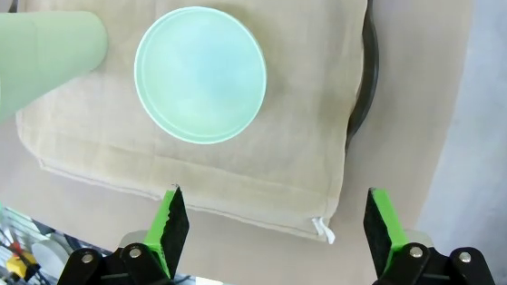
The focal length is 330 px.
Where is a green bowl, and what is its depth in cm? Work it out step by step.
Location: (199, 74)
Edge pixels: (200, 6), (200, 143)
Apparent size = 143 - 6 = 137 px
True size: about 11.4 cm
Distance = focal length * true size / apparent size = 330 * 11.4 / 137 = 27.5 cm
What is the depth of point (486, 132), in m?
1.19
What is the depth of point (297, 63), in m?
0.30
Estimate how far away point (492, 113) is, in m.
1.16
